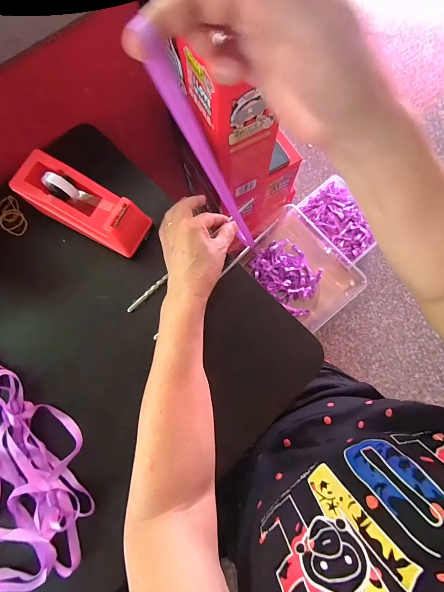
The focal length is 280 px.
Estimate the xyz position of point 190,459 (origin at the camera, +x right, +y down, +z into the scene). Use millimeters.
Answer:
(-31, 159, 269)

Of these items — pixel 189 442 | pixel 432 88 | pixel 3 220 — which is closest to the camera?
pixel 189 442

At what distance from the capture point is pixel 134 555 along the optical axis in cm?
23.9

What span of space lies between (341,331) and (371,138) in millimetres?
1042

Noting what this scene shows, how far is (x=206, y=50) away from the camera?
0.555ft

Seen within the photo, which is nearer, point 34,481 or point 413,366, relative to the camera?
point 34,481

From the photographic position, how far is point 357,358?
1.085 metres

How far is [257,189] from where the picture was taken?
56.8 cm

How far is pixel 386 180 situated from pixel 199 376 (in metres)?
0.240

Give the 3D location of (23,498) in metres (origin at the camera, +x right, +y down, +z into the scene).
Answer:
(-0.224, 0.229, 0.312)

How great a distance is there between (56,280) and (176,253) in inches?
14.56

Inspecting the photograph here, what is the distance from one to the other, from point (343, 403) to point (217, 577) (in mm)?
272

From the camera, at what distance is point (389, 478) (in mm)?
226

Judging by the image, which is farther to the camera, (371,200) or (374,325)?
(374,325)

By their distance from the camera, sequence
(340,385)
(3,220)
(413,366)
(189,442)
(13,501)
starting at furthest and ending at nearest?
(413,366) > (340,385) > (3,220) > (13,501) > (189,442)

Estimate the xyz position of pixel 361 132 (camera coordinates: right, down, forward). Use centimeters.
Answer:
(8.2, -9.6, 16.2)

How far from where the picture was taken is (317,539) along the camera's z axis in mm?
217

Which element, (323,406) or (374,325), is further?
(374,325)

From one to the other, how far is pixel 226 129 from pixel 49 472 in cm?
47.7

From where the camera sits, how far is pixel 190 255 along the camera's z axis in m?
0.304

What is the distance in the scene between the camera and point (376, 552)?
201 millimetres

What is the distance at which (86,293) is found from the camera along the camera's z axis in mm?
601

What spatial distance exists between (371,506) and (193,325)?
0.715 feet
